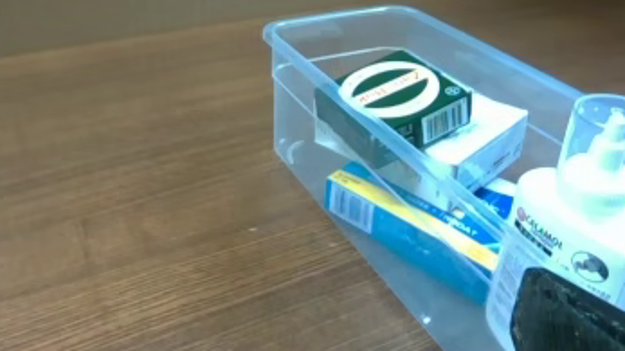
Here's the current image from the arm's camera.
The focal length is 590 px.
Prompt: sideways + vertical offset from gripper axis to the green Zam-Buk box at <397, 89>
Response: 9.3 cm to the right, then 7.5 cm down

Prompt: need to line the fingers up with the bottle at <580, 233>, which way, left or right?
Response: Right

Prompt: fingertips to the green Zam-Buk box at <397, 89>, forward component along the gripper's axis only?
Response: ~23.1 cm

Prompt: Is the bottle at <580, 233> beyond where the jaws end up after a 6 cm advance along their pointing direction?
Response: Yep

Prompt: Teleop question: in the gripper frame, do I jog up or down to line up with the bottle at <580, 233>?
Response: Down

